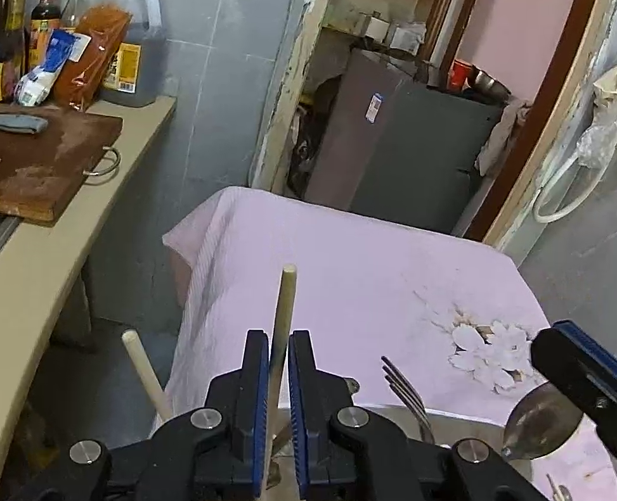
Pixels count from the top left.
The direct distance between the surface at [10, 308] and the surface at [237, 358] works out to 20.5 cm.
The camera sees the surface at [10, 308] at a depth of 25.8 cm.
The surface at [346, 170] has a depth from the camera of 143.9 cm.
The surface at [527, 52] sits 118.2 cm from the camera.
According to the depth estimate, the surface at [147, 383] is 10.4 cm from the camera.
